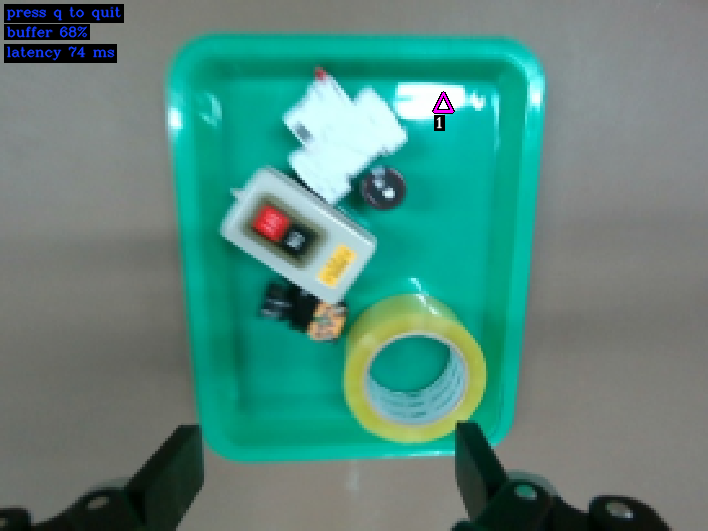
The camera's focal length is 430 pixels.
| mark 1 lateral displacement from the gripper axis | 7 centimeters to the right |
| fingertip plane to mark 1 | 17 centimeters |
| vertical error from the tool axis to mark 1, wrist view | 17 centimeters up |
